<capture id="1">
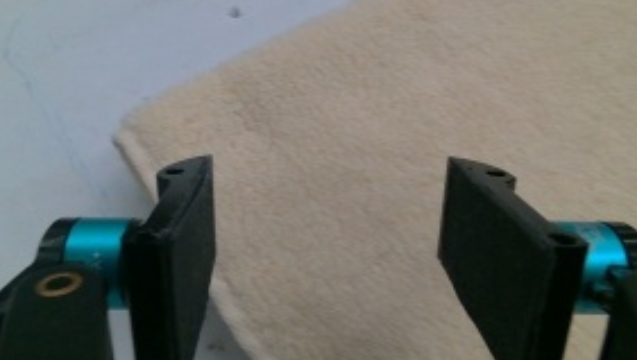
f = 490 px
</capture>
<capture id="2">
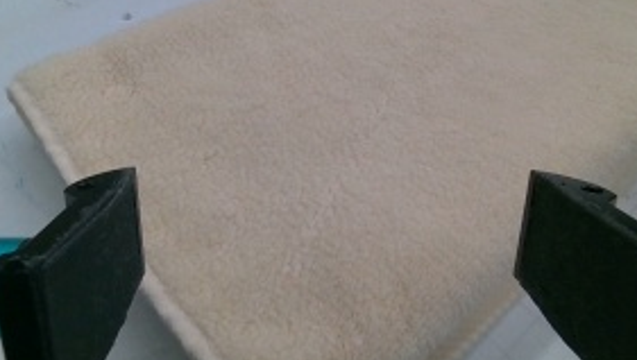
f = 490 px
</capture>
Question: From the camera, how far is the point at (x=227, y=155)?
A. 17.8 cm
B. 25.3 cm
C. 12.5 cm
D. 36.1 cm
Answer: A. 17.8 cm

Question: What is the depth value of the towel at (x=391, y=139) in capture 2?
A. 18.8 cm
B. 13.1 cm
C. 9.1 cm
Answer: A. 18.8 cm

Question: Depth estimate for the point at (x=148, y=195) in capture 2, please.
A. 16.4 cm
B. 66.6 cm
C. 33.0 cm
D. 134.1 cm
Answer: A. 16.4 cm

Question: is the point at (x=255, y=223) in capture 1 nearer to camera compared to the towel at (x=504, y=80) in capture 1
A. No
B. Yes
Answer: B. Yes

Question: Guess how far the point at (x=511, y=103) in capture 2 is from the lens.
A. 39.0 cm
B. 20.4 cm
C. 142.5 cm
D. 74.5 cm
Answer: B. 20.4 cm

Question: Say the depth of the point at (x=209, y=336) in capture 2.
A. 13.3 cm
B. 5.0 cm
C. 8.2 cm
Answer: A. 13.3 cm

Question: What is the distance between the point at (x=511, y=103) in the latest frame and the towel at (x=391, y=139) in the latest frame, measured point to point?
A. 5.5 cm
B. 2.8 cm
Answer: A. 5.5 cm

